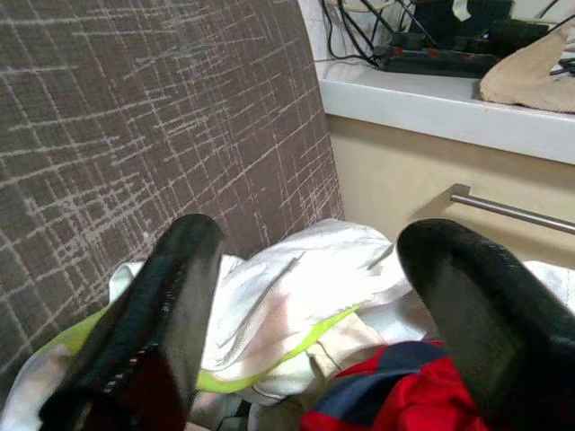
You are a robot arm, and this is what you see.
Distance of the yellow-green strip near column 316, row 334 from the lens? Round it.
20 centimeters
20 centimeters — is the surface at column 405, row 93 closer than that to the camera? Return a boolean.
false
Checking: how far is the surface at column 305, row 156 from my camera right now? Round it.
33 centimeters
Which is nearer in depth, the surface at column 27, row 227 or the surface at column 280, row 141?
the surface at column 27, row 227
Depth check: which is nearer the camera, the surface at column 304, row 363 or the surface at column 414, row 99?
the surface at column 304, row 363
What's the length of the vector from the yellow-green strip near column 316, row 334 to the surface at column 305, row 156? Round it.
18 centimeters
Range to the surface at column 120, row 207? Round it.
19 centimeters
